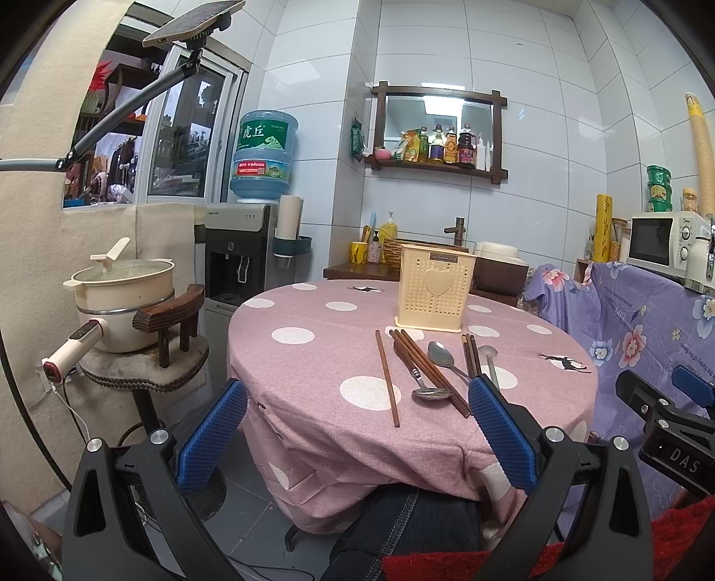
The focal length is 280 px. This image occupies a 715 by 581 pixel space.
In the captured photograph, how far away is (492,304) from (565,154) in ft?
3.810

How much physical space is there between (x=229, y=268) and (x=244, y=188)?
332mm

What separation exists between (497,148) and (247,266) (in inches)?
53.26

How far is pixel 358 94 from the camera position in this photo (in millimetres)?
1108

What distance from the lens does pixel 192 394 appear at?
108.3 cm

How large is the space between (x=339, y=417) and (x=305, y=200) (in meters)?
1.081

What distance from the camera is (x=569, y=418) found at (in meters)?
0.236

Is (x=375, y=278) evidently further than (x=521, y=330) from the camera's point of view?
Yes

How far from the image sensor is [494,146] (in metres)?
1.157

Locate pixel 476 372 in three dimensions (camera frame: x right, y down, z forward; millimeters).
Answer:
(165, 101, 349)

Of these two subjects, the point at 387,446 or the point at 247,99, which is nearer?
the point at 387,446

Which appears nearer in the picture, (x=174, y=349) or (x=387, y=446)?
(x=387, y=446)

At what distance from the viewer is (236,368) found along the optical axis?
337mm

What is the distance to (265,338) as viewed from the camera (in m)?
0.408

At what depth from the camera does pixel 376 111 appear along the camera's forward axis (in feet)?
4.279

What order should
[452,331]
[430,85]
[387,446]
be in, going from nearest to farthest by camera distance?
[387,446], [452,331], [430,85]

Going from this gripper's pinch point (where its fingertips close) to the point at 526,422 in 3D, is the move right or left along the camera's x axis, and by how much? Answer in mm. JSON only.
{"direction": "right", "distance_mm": 56}

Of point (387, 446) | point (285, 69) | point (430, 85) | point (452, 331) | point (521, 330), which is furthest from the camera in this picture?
point (430, 85)

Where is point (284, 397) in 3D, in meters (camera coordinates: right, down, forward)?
(-0.077, 0.103, 0.271)

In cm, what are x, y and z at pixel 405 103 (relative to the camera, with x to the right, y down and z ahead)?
(27.3, -112.6, 126.5)

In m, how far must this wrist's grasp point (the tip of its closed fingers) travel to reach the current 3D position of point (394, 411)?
0.161

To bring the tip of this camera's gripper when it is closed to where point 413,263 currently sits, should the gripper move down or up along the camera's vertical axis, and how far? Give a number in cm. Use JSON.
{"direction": "up", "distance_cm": 9.9}

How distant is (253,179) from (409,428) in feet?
3.362

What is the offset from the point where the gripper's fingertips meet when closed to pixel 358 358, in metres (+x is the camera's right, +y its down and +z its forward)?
(0.001, 0.048, 0.251)

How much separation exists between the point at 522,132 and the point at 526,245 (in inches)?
25.60

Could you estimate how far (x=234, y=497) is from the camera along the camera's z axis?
69.7cm

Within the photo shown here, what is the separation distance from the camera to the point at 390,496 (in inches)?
9.73
